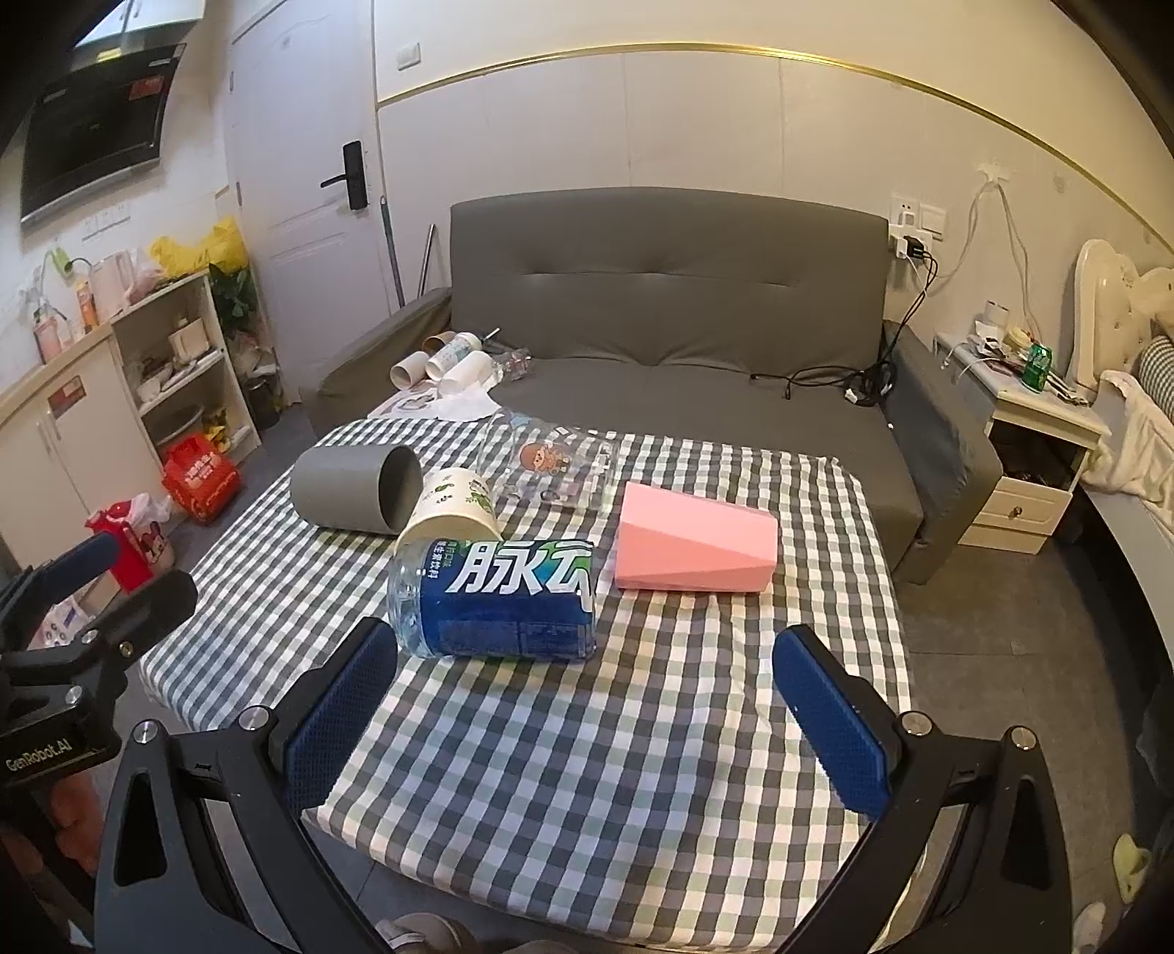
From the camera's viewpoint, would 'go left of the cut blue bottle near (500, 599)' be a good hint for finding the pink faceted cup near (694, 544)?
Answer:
no
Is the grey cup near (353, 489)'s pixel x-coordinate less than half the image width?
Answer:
yes
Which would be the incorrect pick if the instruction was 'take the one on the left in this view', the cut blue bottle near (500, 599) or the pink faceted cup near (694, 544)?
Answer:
the pink faceted cup
